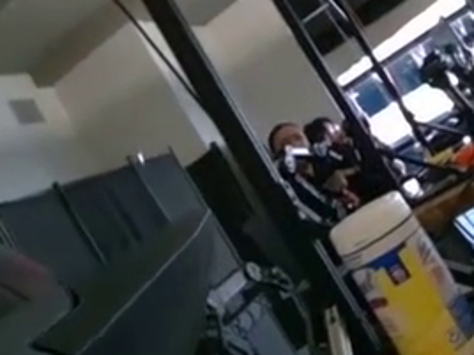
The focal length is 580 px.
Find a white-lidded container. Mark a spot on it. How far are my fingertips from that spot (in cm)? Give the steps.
Where the fingertips would meet: pixel (381, 243), depth ≈ 10.9 cm
White-lidded container: pixel (388, 251), depth ≈ 68.7 cm
Forward = object depth − fingertip depth = 68.7 − 10.9 = 57.8 cm
Right of the fingertips ≈ 6.5 cm
Down from the fingertips ≈ 10.8 cm
Distance = √(forward² + right² + down²) = √(57.8² + 6.5² + 10.8²) = 59.2 cm
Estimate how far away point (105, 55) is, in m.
3.992
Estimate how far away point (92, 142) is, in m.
4.059
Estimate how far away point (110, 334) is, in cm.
6.6
